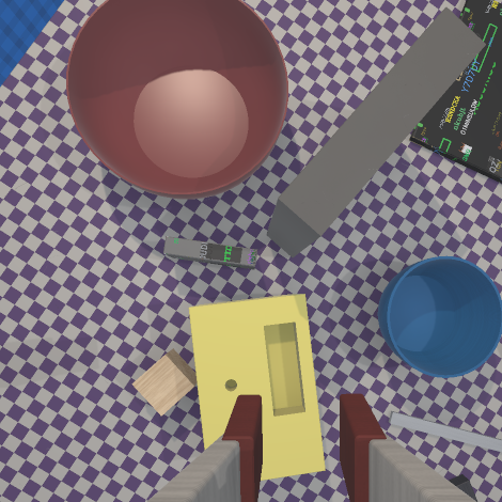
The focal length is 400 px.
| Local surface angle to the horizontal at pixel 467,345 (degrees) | 78° |
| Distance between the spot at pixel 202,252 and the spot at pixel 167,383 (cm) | 12.1 centimeters |
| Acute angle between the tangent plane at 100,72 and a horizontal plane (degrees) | 66° |
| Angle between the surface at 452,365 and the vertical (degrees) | 7° |
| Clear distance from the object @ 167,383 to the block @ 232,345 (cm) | 0.7 centimeters |
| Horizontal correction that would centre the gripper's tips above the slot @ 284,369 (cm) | 1.6 centimeters |
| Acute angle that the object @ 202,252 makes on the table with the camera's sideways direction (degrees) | 8° |
